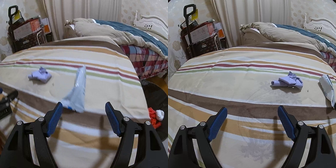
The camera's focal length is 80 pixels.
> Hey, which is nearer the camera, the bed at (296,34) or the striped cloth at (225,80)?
I'd say the striped cloth.
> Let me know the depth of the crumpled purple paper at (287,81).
I'd estimate 14.6 cm.
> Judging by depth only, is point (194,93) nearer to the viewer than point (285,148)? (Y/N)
N
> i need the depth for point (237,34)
Roughly 154.1 cm.
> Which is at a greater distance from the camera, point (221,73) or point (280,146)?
Point (221,73), it's more distant.
